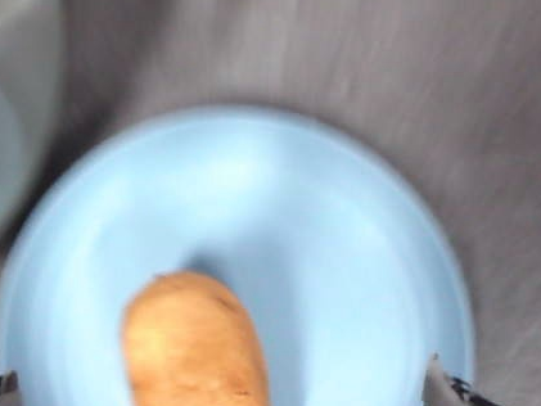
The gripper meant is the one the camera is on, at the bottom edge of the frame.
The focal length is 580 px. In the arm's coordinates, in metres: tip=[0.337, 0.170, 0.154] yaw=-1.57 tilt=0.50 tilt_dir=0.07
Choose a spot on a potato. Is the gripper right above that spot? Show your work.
Potato: at (195, 366)
Spot straight below the gripper: (233, 374)
Error right in the image ~ -0.013 m
Error up in the image ~ 0.003 m
Image right, in the arm's axes = (cos(yaw), sin(yaw)) = (cos(-1.57), sin(-1.57)) = (0.001, -1.000)
Image up, in the arm's axes = (-sin(yaw), cos(yaw)) = (1.000, 0.001)
Move = error right * image right + error up * image up = -0.013 * (0.001, -1.000) + 0.003 * (1.000, 0.001) = (0.003, 0.013) m
New position = tip + move = (0.337, 0.170) + (0.003, 0.013) = (0.340, 0.183) m
Length of the move = sqrt(0.003**2 + 0.013**2) = 0.013 m
Lined up (within 0.02 m)? 0.013 < 0.02, so yes
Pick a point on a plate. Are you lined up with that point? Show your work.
Plate: at (261, 199)
Spot straight below the gripper: (233, 374)
Error right in the image ~ 0.011 m
Error up in the image ~ 0.077 m
Image right, in the arm's axes = (cos(yaw), sin(yaw)) = (cos(-1.57), sin(-1.57)) = (0.001, -1.000)
Image up, in the arm's axes = (-sin(yaw), cos(yaw)) = (1.000, 0.001)
Move = error right * image right + error up * image up = 0.011 * (0.001, -1.000) + 0.077 * (1.000, 0.001) = (0.077, -0.011) m
New position = tip + move = (0.337, 0.170) + (0.077, -0.011) = (0.414, 0.159) m
Length of the move = sqrt(0.077**2 + (-0.011)**2) = 0.078 m
Lined up (within 0.02 m)? 0.078 >= 0.02, so no
